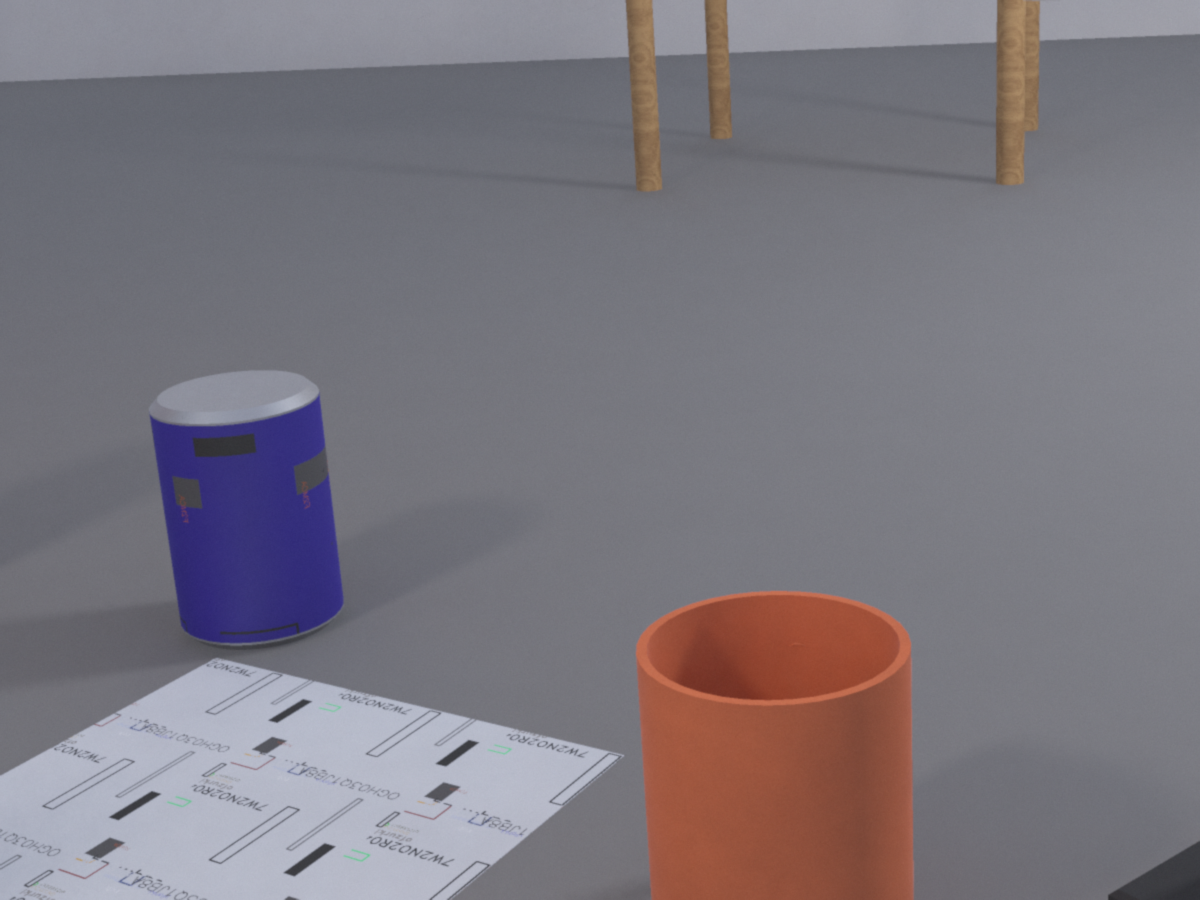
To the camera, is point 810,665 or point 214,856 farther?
point 214,856

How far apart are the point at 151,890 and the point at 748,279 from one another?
0.93m

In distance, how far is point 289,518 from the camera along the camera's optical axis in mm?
754

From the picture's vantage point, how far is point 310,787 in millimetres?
643

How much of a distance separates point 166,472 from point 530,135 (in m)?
1.67

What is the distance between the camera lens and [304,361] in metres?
1.25

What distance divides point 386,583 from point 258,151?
65.54 inches

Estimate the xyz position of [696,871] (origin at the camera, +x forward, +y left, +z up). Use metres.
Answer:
(0.482, -0.027, -0.117)

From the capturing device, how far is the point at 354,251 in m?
1.64

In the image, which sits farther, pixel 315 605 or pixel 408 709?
pixel 315 605

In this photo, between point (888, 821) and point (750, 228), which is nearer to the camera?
point (888, 821)

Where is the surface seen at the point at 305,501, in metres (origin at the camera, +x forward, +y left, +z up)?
(0.758, 0.129, -0.023)

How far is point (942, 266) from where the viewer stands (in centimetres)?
141.9

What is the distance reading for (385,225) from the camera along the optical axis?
176.8 cm

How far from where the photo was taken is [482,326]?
1.32m

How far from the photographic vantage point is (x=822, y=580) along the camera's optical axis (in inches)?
31.55

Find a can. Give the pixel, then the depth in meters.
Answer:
(248,508), 0.744 meters

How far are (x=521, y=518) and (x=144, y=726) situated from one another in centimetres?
26.3
